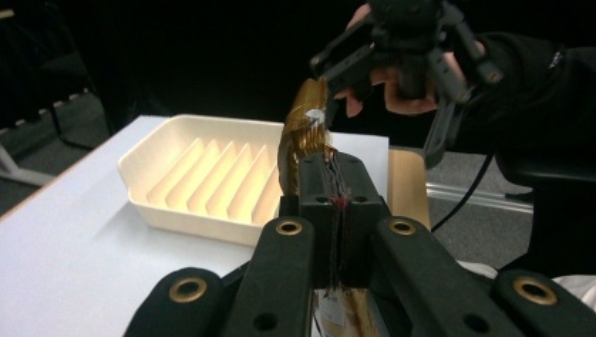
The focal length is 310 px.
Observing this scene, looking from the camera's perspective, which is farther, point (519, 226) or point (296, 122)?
point (519, 226)

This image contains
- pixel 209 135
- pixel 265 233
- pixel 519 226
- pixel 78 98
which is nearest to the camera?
pixel 265 233

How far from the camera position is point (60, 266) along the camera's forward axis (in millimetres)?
348

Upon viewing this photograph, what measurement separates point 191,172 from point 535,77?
0.38m

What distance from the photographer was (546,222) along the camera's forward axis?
1.339ft

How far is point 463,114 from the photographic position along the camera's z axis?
0.662ft

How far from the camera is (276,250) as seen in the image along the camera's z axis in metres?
0.07

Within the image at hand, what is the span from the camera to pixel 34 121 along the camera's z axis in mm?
1983

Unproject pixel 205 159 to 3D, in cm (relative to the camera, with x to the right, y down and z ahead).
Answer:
(-12.3, -1.1, 41.1)

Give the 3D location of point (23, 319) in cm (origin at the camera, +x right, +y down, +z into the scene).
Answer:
(-26.9, 14.8, 30.1)

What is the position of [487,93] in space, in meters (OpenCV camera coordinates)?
(0.121, -0.048, 0.197)

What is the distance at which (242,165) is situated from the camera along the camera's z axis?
0.40 metres

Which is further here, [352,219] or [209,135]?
[209,135]

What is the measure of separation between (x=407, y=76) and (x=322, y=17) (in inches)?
28.14

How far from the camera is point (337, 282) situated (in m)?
0.09

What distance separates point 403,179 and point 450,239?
840mm

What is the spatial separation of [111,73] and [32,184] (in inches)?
26.28

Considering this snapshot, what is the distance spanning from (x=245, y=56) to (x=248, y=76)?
0.07 meters

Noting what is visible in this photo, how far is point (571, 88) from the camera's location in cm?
29.5

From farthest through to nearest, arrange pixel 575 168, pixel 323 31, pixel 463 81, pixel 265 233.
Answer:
1. pixel 323 31
2. pixel 575 168
3. pixel 463 81
4. pixel 265 233

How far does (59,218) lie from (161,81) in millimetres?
975

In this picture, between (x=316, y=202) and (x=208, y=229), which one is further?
(x=208, y=229)

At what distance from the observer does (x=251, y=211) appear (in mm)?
344
